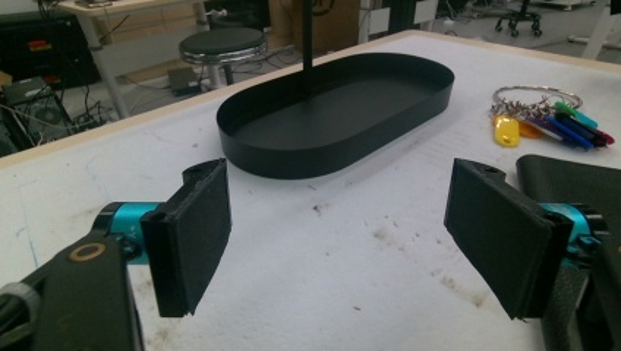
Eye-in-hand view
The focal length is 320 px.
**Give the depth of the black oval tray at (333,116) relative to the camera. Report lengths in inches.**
14.1in

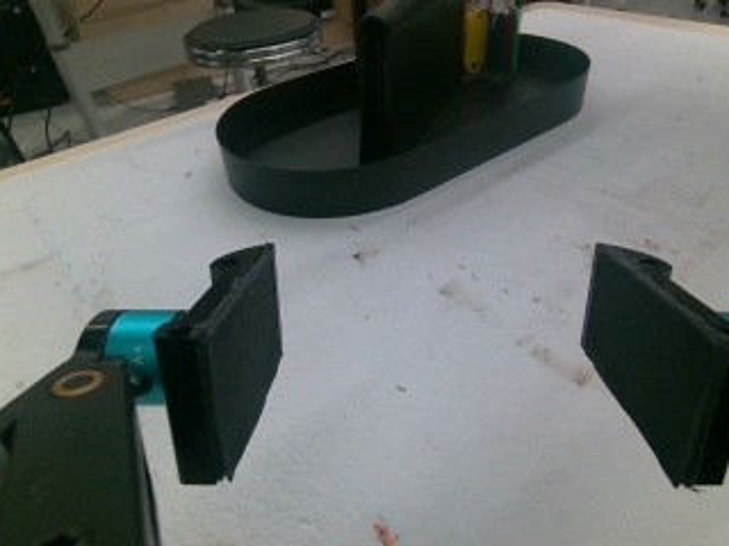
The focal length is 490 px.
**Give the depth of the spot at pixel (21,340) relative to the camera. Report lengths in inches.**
8.8in

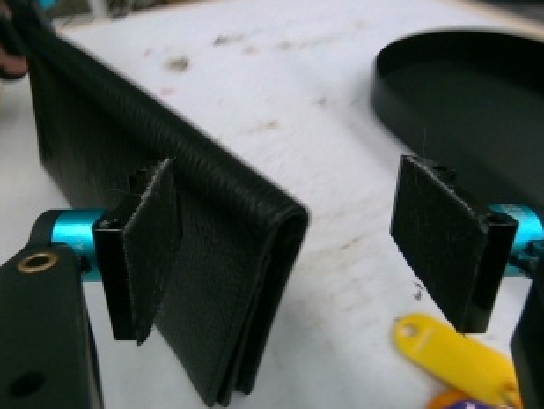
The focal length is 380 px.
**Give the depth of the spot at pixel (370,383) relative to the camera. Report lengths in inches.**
6.0in

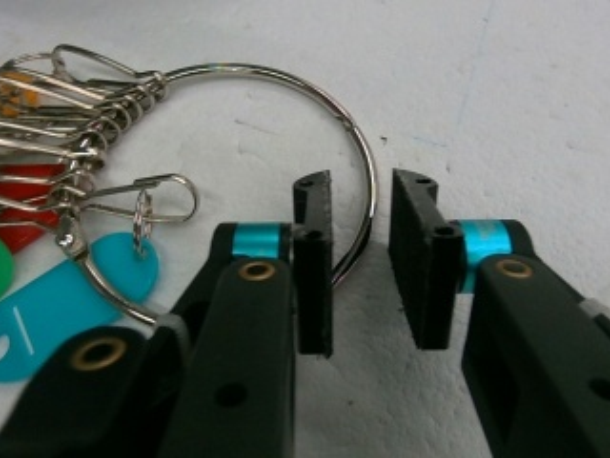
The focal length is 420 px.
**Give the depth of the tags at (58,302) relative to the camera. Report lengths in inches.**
4.1in

